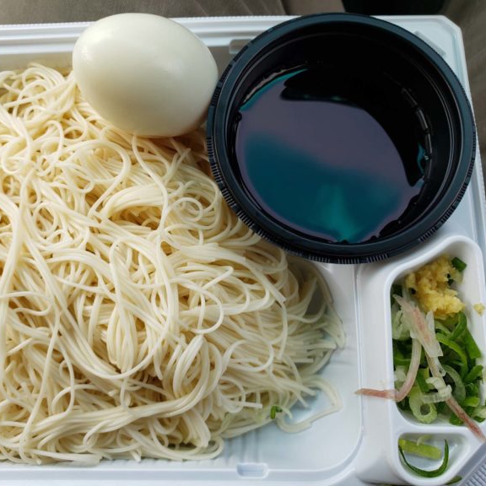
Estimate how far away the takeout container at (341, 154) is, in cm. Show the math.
Opposite edges: (207, 137), (476, 137)
Actual size ≈ 11.6 cm
Apparent size = 476 − 207 = 269 px
Focal length ≈ 490 px
Distance from the camera = focal length × actual size / apparent size = 490 × 11.6 / 269 = 21.1 cm
